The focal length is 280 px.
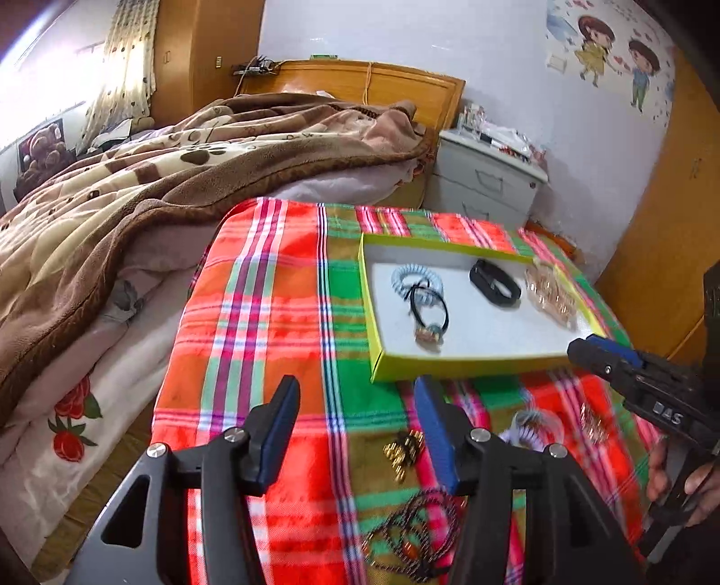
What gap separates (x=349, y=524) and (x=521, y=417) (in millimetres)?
144

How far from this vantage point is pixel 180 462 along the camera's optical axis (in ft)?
0.208

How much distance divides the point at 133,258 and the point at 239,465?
369 mm

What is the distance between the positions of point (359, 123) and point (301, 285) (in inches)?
36.77

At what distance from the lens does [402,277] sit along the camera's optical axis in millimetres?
275

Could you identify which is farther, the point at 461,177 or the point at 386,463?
the point at 461,177

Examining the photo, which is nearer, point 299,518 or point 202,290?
point 299,518

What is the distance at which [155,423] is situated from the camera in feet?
0.458

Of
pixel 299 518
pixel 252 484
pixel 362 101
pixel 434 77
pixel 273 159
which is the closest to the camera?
pixel 252 484

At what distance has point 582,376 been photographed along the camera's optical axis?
21.9 centimetres

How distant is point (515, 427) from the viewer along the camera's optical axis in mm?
167

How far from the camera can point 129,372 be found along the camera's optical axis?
272 mm

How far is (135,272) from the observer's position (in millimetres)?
297

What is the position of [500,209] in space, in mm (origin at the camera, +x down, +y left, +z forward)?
(-353, -509, 834)

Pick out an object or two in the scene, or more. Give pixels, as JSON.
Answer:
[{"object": "dark beaded cord", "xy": [413, 540]}]

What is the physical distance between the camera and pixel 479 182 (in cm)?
81.6

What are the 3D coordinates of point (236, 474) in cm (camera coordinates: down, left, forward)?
(4.5, 3.3, 6.0)

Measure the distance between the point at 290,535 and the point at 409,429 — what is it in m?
0.102
